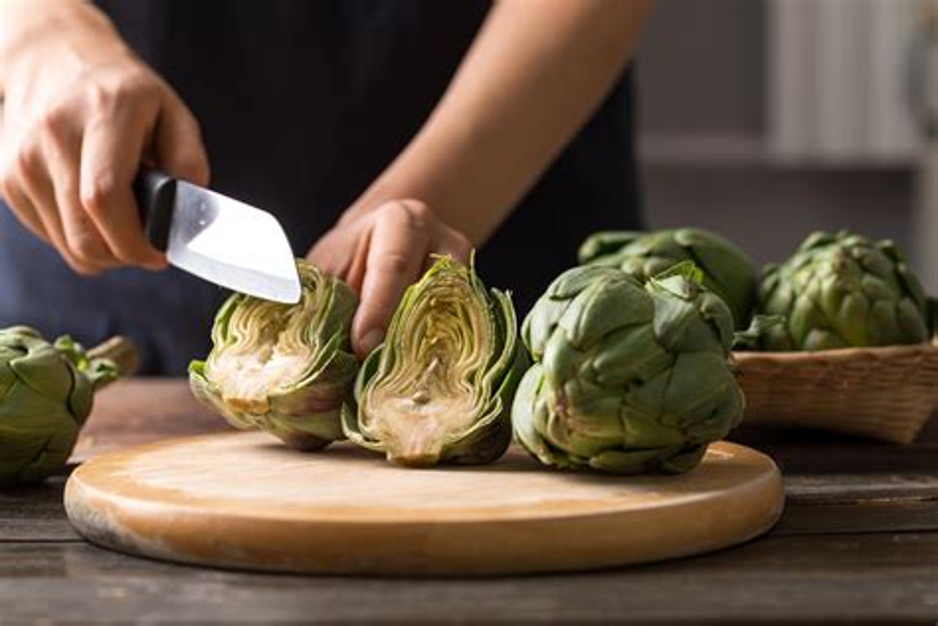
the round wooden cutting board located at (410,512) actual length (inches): 11
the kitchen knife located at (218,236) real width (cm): 4
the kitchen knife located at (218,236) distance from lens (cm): 125
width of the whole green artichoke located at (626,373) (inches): 4
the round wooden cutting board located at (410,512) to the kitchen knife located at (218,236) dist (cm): 30
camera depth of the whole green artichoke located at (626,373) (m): 1.05
